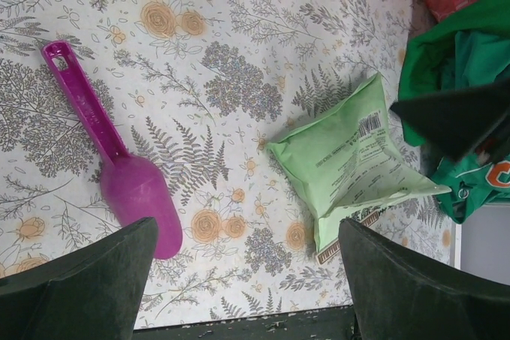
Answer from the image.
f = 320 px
Where along the depth axis is the purple scoop, counting from the camera? I need it in centimetres. Roughly is fine. Spell it out. -> thirty centimetres
Tell me how wide the scoop handle is. I need it in centimetres. Roughly is fine. Spell it out. -> two centimetres
Which of the two, the scoop handle or the light green bag, is further from the camera? -> the light green bag
Between the purple scoop at pixel (135, 193) and the light green bag at pixel (350, 174), how far is it? I need it in centimetres. Roughly is fine. Spell it out. -> thirty-one centimetres
